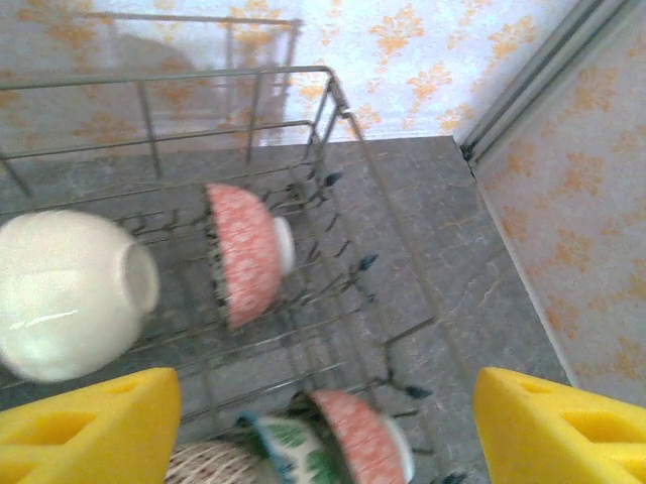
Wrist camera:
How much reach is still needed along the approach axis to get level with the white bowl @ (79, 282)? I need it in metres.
Approximately 0.126 metres.
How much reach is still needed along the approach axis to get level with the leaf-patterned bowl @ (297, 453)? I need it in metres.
Approximately 0.077 metres.
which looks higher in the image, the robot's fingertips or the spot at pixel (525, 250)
In the image, the spot at pixel (525, 250) appears higher than the robot's fingertips.
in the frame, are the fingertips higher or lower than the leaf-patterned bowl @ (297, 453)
In the frame, the fingertips appear higher than the leaf-patterned bowl @ (297, 453).
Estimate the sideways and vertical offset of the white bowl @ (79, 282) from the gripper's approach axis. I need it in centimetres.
The gripper should go 14.6 centimetres to the left and 5.1 centimetres down.
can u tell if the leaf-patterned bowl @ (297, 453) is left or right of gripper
Going by the photo, left.
